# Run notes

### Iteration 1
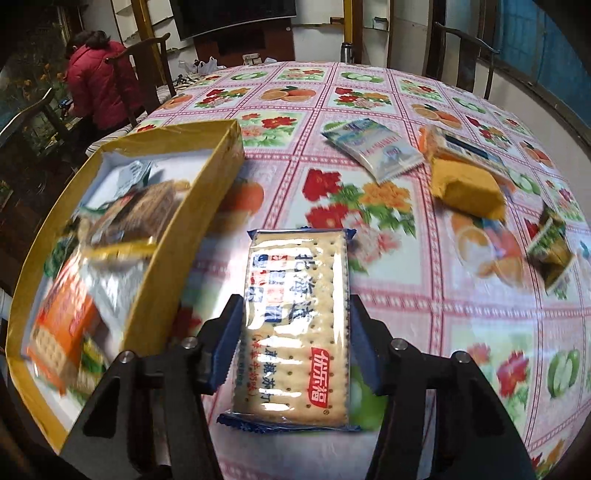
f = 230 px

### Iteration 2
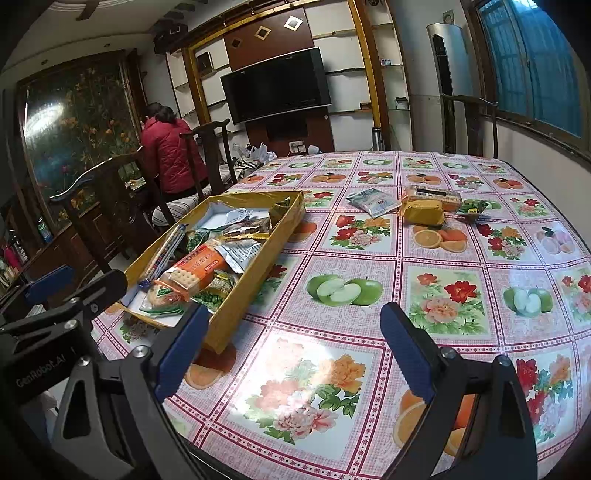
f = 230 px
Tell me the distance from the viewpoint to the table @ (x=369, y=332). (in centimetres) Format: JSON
{"answer_cm": 19.1}

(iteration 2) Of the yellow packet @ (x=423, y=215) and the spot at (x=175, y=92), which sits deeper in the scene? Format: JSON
{"answer": "spot at (x=175, y=92)"}

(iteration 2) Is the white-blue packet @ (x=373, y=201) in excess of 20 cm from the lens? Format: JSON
{"answer": true}

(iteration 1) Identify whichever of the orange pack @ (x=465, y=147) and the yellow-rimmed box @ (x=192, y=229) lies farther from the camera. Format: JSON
{"answer": "orange pack"}

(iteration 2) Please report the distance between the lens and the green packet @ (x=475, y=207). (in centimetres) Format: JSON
{"answer_cm": 26.7}

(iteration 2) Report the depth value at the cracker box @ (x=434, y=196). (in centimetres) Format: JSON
{"answer_cm": 33.7}

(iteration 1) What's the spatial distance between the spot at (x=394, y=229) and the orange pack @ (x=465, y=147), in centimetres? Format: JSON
{"answer_cm": 14.6}

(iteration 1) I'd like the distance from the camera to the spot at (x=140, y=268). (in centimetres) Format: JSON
{"answer_cm": 11.8}

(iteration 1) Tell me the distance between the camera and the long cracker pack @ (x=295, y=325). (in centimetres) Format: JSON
{"answer_cm": 10.2}

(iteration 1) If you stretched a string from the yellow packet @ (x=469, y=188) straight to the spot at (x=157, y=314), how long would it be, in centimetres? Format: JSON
{"answer_cm": 22.9}

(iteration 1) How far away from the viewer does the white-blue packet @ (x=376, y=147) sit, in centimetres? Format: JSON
{"answer_cm": 18.0}

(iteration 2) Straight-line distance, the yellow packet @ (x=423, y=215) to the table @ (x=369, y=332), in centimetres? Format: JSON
{"answer_cm": 20.7}

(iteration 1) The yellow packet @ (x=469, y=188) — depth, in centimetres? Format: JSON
{"answer_cm": 13.5}

